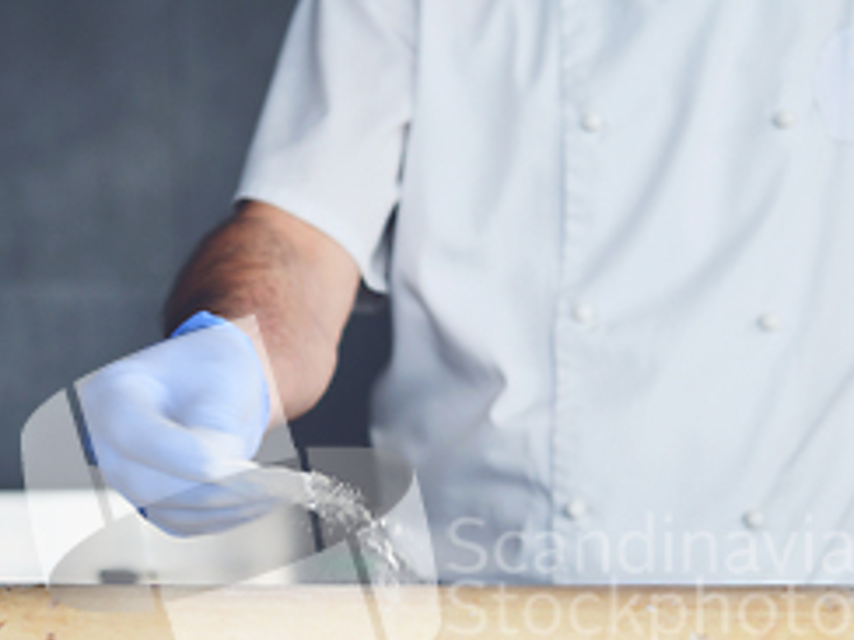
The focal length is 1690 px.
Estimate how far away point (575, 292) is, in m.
0.92
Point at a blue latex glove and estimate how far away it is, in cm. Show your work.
Location: (183, 428)
Endpoints: (183, 323), (187, 533)
Apparent size = √((187 − 183)² + (533 − 323)²) = 210 px
True size ≈ 8.5 cm
Distance from the camera = focal length × true size ÷ apparent size = 1690 × 8.5 ÷ 210 = 68.4 cm
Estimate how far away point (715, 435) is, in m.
0.93
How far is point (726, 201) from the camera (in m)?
0.93
